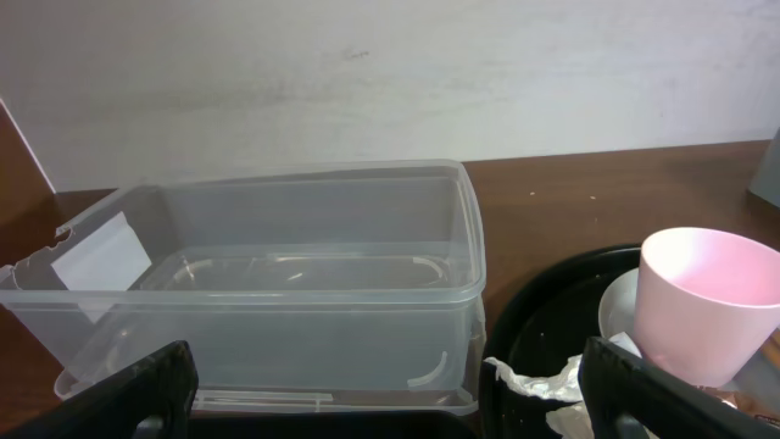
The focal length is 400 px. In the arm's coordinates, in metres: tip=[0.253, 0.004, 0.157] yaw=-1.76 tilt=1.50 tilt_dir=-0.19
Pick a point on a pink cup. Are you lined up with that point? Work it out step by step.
Pink cup: pixel (716, 333)
Going straight down, the gripper lands: below the picture
Gap right in the picture ≈ 0.178 m
Gap up in the picture ≈ 0.095 m
Picture right, in the arm's axes = (cos(yaw), sin(yaw)) = (cos(-1.76), sin(-1.76)) = (-0.188, -0.982)
Picture up, in the arm's axes = (-sin(yaw), cos(yaw)) = (0.982, -0.188)
Move = gap right × picture right + gap up × picture up = 0.178 × (-0.188, -0.982) + 0.095 × (0.982, -0.188) = (0.060, -0.193) m
Target = tip + move = (0.253, 0.004) + (0.060, -0.193) = (0.313, -0.189) m
Length of the move = √(0.060² + (-0.193)²) = 0.202 m
Lined up (within 0.02 m)? 0.202 ≥ 0.02, so no
